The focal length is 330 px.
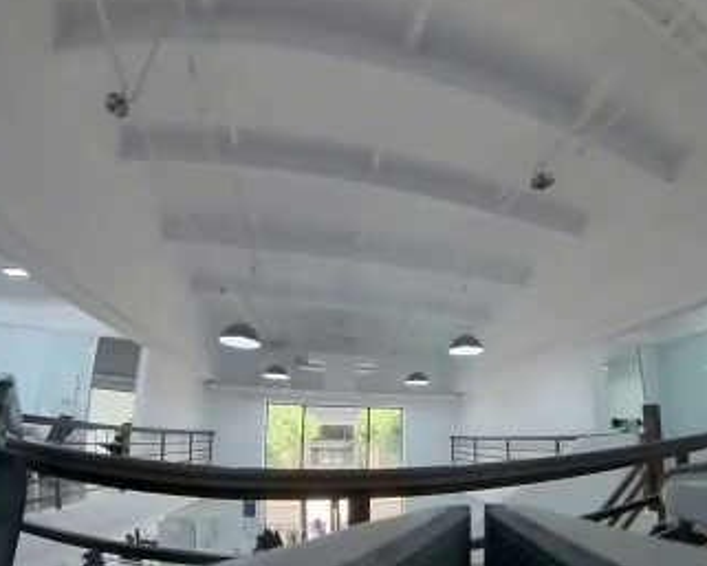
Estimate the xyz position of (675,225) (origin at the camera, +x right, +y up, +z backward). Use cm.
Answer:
(323.6, 77.0, -242.5)

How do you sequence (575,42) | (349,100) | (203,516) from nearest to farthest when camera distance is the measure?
(575,42) < (349,100) < (203,516)

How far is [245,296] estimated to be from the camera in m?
5.974

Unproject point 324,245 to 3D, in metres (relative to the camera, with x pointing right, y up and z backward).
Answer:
(-0.411, 0.533, -4.964)

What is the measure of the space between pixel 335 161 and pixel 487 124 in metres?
1.632

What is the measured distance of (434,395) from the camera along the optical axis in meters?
7.317

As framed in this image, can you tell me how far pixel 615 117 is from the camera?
2163mm

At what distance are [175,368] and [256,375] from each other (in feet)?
6.617

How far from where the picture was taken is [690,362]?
3150 mm

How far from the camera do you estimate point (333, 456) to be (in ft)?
23.974

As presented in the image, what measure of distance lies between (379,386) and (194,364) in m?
3.878

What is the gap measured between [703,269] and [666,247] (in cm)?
54.0

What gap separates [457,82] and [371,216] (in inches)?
87.45

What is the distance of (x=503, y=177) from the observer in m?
3.390

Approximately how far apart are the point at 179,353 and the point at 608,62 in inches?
280.27

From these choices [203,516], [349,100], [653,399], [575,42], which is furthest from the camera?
[203,516]

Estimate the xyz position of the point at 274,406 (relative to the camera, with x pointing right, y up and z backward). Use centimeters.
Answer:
(-195.9, -280.6, -776.7)

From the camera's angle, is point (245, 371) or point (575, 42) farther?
point (245, 371)

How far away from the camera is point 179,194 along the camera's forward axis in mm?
4355

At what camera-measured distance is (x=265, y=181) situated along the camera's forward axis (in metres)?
4.070

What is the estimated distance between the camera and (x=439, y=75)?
93.26 inches

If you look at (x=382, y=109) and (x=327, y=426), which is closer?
(x=382, y=109)
